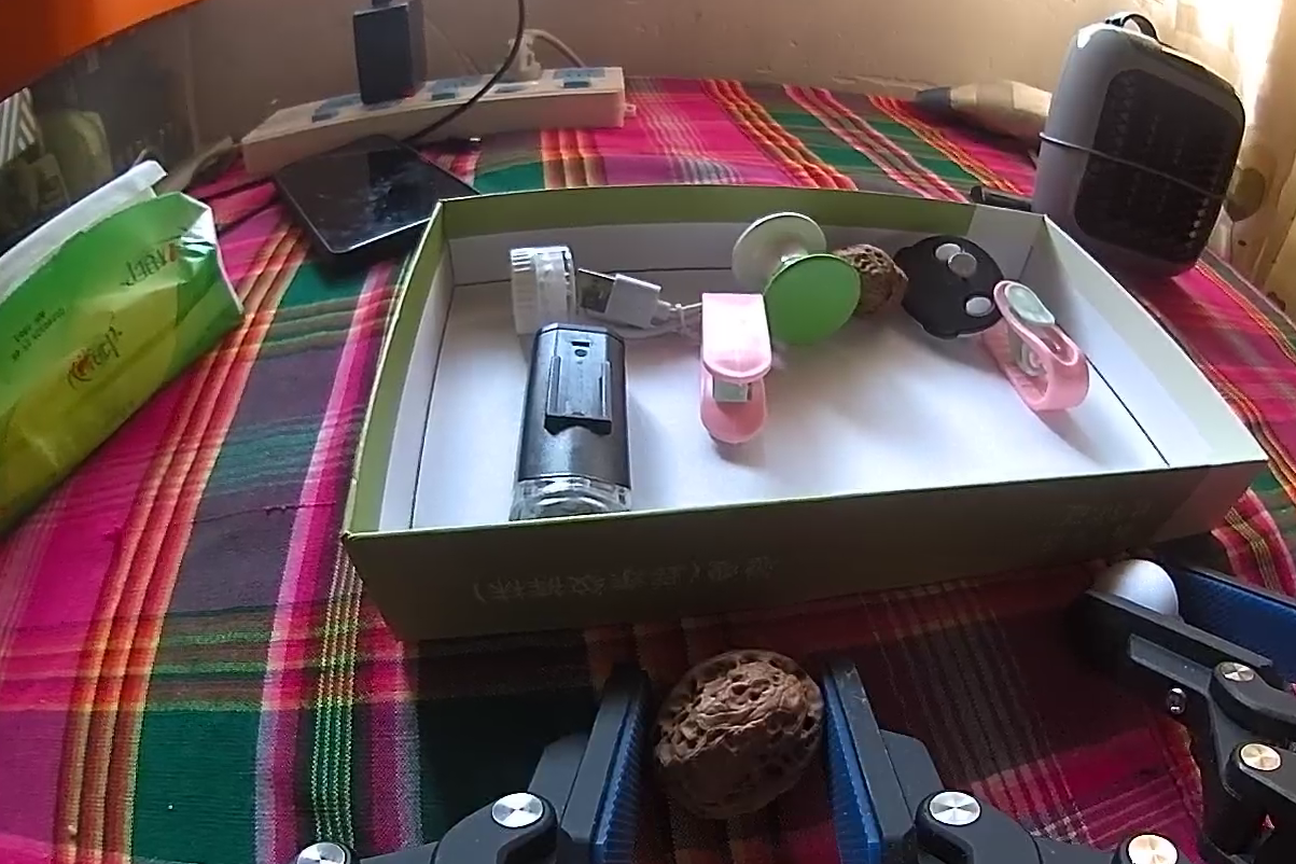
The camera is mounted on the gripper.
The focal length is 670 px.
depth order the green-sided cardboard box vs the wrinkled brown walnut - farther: green-sided cardboard box
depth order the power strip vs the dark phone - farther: power strip
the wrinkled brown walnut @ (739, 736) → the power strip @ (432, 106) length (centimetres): 39.0
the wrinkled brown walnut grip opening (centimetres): 3.0
